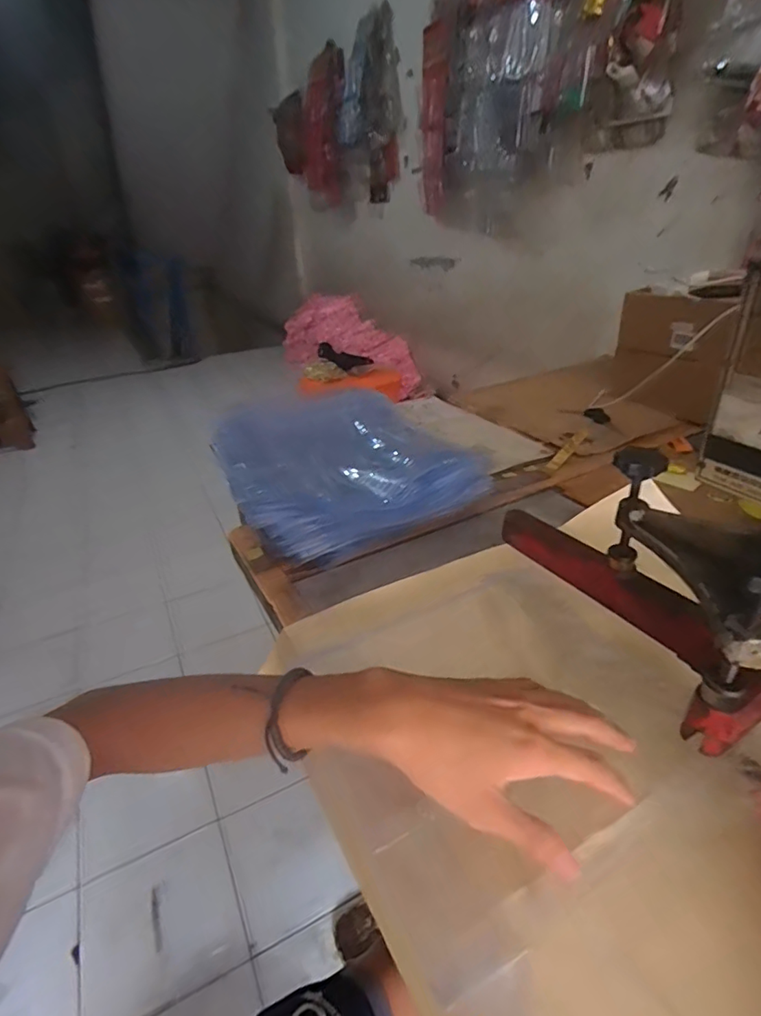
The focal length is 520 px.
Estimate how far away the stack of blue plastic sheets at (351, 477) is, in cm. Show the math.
Edge pixels: (263, 541), (479, 454)
Physical span ~ 32.6 cm
Span in the image = sqrt((479 - 263)**2 + (541 - 454)**2) = 233 px
Distance = focal length * physical span / span in the image = 520 * 32.6 / 233 = 72.8 cm
